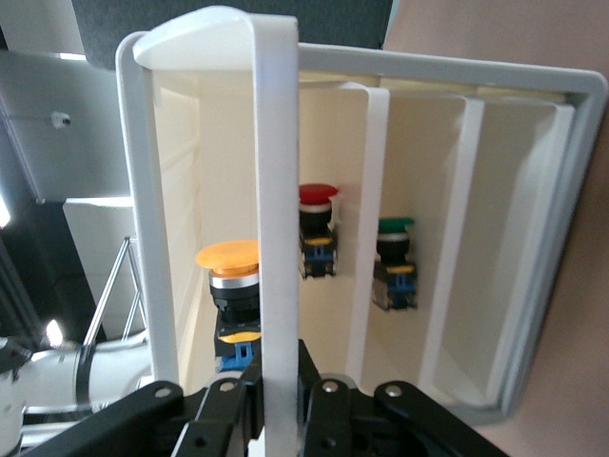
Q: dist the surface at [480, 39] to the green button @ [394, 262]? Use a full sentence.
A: Between the surface at [480, 39] and the green button @ [394, 262], the distance is 24.4 cm.
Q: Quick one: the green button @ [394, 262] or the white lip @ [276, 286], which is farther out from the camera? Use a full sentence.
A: Out of the white lip @ [276, 286] and the green button @ [394, 262], the one further from the camera is the green button.
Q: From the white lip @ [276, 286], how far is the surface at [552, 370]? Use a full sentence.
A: The actual distance between the white lip @ [276, 286] and the surface at [552, 370] is close to 27.0 cm.
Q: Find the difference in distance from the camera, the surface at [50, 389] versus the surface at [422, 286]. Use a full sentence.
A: The front-to-back separation from the surface at [422, 286] back to the surface at [50, 389] is 13.9 cm.
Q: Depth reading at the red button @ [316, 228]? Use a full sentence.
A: The depth of the red button @ [316, 228] is 31.4 cm.
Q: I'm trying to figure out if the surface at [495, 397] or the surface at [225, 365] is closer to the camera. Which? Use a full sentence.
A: Looking at the surface at [495, 397] and the surface at [225, 365], the camera sits closer to the surface at [225, 365].
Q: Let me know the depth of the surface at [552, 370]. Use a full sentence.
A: Measured from the camera, the surface at [552, 370] is 28.0 cm away.
